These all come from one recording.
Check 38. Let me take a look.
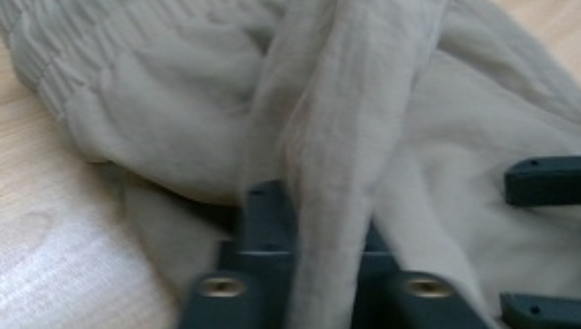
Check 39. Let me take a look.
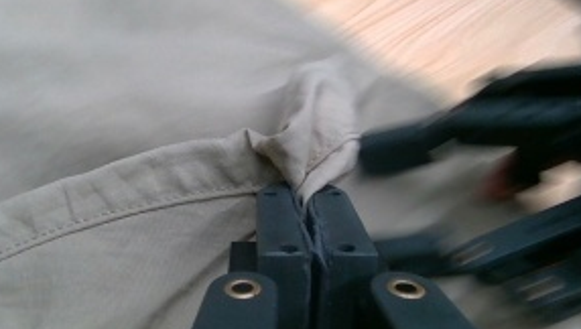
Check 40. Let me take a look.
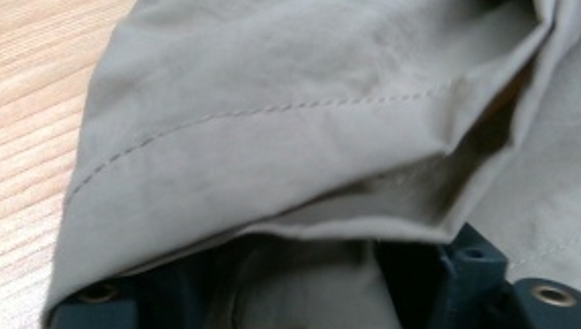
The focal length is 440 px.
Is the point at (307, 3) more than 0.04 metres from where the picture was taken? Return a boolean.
True
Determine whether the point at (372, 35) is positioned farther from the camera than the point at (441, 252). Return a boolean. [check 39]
True
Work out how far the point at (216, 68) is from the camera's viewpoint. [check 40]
0.089 metres.
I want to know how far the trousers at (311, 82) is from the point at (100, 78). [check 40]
0.046 metres.
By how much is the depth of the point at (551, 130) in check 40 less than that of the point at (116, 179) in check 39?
0.051 metres.
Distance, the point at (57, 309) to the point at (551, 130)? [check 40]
0.123 metres.
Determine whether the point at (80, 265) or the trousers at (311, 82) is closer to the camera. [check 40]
The point at (80, 265).
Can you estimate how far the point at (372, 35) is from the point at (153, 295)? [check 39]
0.219 metres.
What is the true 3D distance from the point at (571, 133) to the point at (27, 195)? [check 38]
0.244 metres.
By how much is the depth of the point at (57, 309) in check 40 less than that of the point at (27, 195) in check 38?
0.084 metres.
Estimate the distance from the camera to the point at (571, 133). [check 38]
0.228 metres.
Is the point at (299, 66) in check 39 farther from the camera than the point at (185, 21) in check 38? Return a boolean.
True
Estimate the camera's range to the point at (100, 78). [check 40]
0.094 metres.
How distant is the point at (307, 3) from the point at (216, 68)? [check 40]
0.026 metres.
